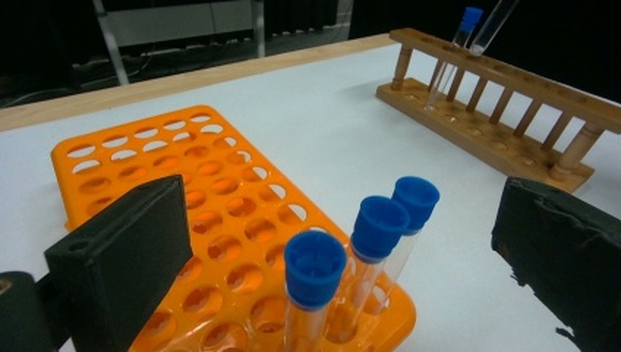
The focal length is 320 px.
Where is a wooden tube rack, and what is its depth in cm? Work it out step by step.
Location: (523, 157)
Endpoints: (394, 77), (587, 149)
Size in pixels = √((587 − 394)² + (149 − 77)²) = 206 px
True size ≈ 21.5 cm
Depth = focal length × true size ÷ size in pixels = 320 × 21.5 ÷ 206 = 33.4 cm
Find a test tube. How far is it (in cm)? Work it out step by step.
Location: (315, 260)
Endpoints: (287, 291), (334, 291)
Size in pixels = 334 − 287 = 47 px
True size ≈ 1.2 cm
Depth = focal length × true size ÷ size in pixels = 320 × 1.2 ÷ 47 = 8.2 cm
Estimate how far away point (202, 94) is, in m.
0.399
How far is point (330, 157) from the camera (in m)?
0.321
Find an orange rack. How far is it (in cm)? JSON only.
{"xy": [218, 313], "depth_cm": 14.5}
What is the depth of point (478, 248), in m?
0.246
